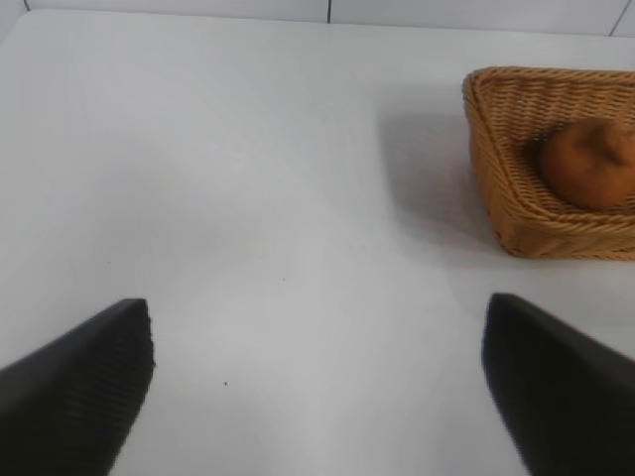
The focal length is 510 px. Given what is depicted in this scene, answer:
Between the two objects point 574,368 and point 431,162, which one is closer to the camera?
point 574,368

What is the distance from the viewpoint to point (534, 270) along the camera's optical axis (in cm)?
44.9

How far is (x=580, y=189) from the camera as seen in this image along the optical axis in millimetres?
481

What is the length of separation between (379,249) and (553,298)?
150 mm

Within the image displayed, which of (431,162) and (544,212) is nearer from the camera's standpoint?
(544,212)

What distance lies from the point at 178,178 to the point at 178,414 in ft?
0.738

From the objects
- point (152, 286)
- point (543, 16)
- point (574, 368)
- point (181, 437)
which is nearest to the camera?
point (574, 368)

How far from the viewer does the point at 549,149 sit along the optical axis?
1.665 feet

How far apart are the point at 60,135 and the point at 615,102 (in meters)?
0.548

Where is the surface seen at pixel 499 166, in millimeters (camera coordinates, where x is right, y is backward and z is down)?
(141, -414, -47)

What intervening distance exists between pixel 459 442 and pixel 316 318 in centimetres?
13.4

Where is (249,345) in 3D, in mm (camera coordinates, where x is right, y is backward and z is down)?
(-56, -384, 91)

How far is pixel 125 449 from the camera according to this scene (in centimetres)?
10.2

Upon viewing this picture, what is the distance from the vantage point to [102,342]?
0.312 feet

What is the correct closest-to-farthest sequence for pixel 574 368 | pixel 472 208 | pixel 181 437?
pixel 574 368
pixel 181 437
pixel 472 208

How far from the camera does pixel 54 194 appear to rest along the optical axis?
46.6 centimetres

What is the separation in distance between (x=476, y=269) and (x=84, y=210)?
34.8 centimetres

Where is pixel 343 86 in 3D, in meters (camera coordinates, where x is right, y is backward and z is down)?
(0.023, -0.599, -0.161)

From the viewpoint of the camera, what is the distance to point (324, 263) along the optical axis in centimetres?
43.9

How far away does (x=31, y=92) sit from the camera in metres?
0.551

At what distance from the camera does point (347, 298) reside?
0.417 meters

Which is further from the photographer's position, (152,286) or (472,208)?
(472,208)

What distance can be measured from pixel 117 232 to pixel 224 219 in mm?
91
